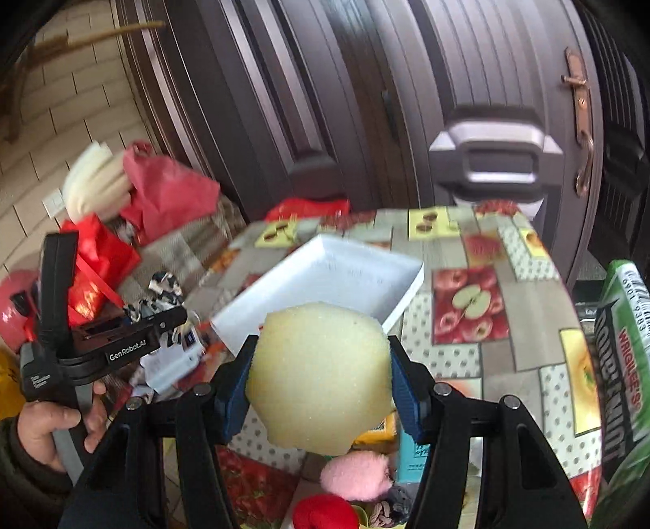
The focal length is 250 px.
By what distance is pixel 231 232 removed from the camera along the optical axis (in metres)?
0.80

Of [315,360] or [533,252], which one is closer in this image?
[315,360]

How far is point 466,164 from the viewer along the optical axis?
25.92 inches

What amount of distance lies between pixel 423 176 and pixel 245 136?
2.273ft

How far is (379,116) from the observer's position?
1.835 ft

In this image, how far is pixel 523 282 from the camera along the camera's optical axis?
0.32 metres

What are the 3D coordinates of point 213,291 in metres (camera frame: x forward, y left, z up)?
(0.575, 0.269, -0.042)

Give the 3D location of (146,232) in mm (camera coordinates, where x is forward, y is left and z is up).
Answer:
(626, 548, 129)

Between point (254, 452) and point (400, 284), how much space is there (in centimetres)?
35.5

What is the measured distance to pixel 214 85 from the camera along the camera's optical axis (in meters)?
0.67

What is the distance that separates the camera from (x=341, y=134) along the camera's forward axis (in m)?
0.74

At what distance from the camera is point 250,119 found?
0.80 metres

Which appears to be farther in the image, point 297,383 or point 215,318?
point 215,318

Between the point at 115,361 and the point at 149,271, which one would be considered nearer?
the point at 115,361

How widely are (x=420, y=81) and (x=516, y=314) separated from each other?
68.7 centimetres

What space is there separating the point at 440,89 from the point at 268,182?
750 mm

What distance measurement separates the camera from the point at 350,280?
0.47 meters

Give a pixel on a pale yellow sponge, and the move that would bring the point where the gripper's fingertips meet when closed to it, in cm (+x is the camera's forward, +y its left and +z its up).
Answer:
(321, 366), offset (-4.1, 0.2, 0.3)
